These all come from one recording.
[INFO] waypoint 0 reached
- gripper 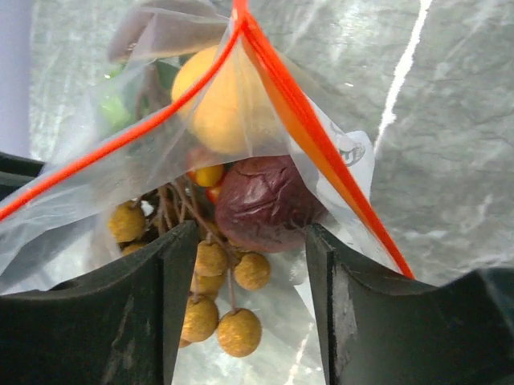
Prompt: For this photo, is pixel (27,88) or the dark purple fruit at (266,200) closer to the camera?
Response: the dark purple fruit at (266,200)

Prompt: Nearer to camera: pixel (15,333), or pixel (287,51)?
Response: pixel (15,333)

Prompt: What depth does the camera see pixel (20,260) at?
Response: about 16.7 centimetres

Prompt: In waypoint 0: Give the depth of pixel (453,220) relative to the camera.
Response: about 14.4 centimetres

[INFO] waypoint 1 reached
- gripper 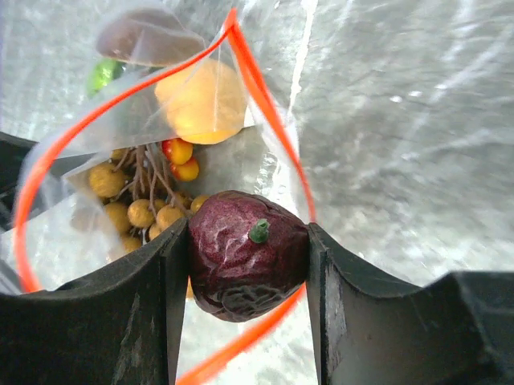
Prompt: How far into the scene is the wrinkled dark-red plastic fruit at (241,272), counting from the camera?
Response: about 11.9 centimetres

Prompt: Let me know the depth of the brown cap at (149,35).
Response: about 21.4 centimetres

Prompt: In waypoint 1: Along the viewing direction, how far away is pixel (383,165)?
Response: about 19.7 centimetres

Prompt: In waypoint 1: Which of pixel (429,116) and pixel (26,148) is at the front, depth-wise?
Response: pixel (429,116)

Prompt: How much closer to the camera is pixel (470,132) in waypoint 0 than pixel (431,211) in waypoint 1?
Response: 4.9 centimetres

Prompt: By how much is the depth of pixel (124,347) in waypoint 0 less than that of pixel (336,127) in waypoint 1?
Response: 13.9 centimetres

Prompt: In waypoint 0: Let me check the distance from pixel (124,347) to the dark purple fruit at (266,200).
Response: about 9.7 centimetres

